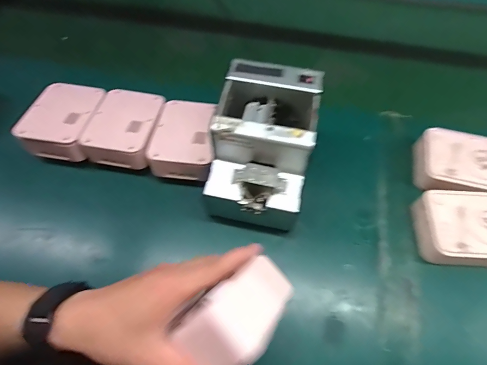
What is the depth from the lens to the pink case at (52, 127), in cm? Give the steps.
Edges: (66, 83), (44, 157)
Actual size across the line of sight ≈ 12.5 cm
Size in the image = sqrt((66 - 44)^2 + (157 - 83)^2) = 77 px
Focal length ≈ 310 px
Depth = focal length * actual size / size in the image = 310 * 12.5 / 77 = 50.3 cm
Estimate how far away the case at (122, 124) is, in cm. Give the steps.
Edges: (131, 90), (110, 165)
Actual size across the line of sight ≈ 12.5 cm
Size in the image = sqrt((131 - 110)^2 + (165 - 90)^2) = 78 px
Depth = focal length * actual size / size in the image = 310 * 12.5 / 78 = 49.7 cm
